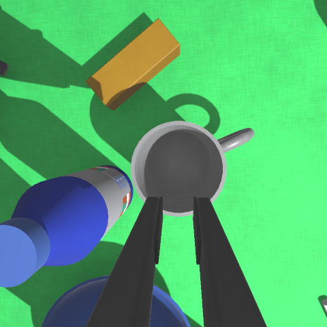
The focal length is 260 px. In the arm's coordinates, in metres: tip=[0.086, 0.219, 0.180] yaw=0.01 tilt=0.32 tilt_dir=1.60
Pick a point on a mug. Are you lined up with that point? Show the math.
Mug: at (183, 164)
Spot straight below the gripper: (179, 173)
Error right in the image ≈ 0.004 m
Error up in the image ≈ 0.010 m
Image right, in the arm's axes = (cos(yaw), sin(yaw)) = (cos(0.01), sin(0.01)) = (1.000, 0.010)
Image up, in the arm's axes = (-sin(yaw), cos(yaw)) = (-0.010, 1.000)
Move = error right * image right + error up * image up = 0.004 * (1.000, 0.010) + 0.010 * (-0.010, 1.000) = (0.004, 0.010) m
Target = tip + move = (0.086, 0.219) + (0.004, 0.010) = (0.090, 0.229) m
Length of the move = sqrt(0.004^2 + 0.010^2) = 0.011 m
Lined up (within 0.02 m)? 0.011 < 0.02, so yes
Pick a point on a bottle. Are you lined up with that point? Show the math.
Bottle: at (53, 225)
Spot straight below the gripper: (179, 173)
Error right in the image ≈ -0.067 m
Error up in the image ≈ -0.013 m
Image right, in the arm's axes = (cos(yaw), sin(yaw)) = (cos(0.01), sin(0.01)) = (1.000, 0.010)
Image up, in the arm's axes = (-sin(yaw), cos(yaw)) = (-0.010, 1.000)
Move = error right * image right + error up * image up = -0.067 * (1.000, 0.010) + (-0.013) * (-0.010, 1.000) = (-0.067, -0.014) m
Target = tip + move = (0.086, 0.219) + (-0.067, -0.014) = (0.019, 0.205) m
Length of the move = sqrt((-0.067)^2 + (-0.014)^2) = 0.068 m
Lined up (within 0.02 m)? 0.068 >= 0.02, so no
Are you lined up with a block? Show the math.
Block: at (135, 65)
Spot straight below the gripper: (179, 173)
Error right in the image ≈ -0.044 m
Error up in the image ≈ 0.107 m
Image right, in the arm's axes = (cos(yaw), sin(yaw)) = (cos(0.01), sin(0.01)) = (1.000, 0.010)
Image up, in the arm's axes = (-sin(yaw), cos(yaw)) = (-0.010, 1.000)
Move = error right * image right + error up * image up = -0.044 * (1.000, 0.010) + 0.107 * (-0.010, 1.000) = (-0.045, 0.107) m
Target = tip + move = (0.086, 0.219) + (-0.045, 0.107) = (0.041, 0.326) m
Length of the move = sqrt((-0.045)^2 + 0.107^2) = 0.116 m
Lined up (within 0.02 m)? 0.116 >= 0.02, so no
